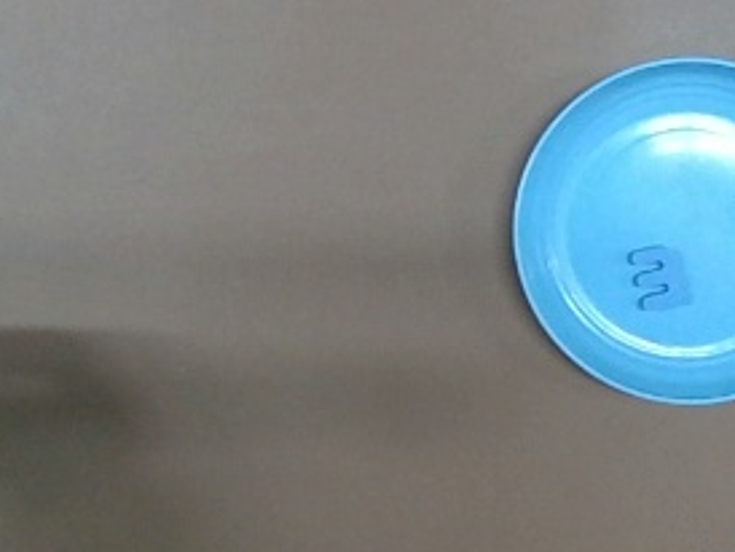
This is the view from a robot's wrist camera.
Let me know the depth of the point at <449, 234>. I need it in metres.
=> 0.629
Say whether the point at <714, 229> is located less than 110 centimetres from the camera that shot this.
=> Yep
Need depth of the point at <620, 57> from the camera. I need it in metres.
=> 0.588
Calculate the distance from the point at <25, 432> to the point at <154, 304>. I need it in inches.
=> 5.1
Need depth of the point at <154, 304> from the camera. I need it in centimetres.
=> 68.3
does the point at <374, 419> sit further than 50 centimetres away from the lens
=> Yep
